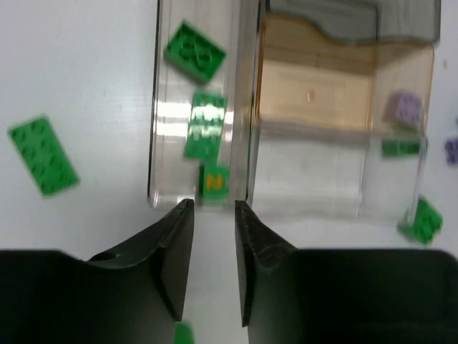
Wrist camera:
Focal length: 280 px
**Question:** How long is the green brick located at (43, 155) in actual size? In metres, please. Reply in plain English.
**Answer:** The longest measurement of the green brick located at (43, 155) is around 0.063 meters.

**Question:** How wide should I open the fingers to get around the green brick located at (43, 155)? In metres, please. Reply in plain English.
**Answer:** Edge to edge, the green brick located at (43, 155) spans 0.033 meters.

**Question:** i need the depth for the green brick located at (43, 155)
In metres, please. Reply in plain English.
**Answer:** The distance between the lens and the green brick located at (43, 155) is 0.238 meters.

